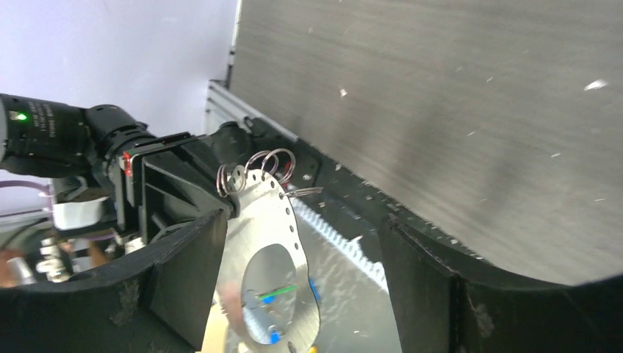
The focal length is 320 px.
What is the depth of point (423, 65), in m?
0.369
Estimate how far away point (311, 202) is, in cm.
54.5
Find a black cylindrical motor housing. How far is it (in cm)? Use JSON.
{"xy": [44, 130], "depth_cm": 24.9}
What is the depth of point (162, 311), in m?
0.085
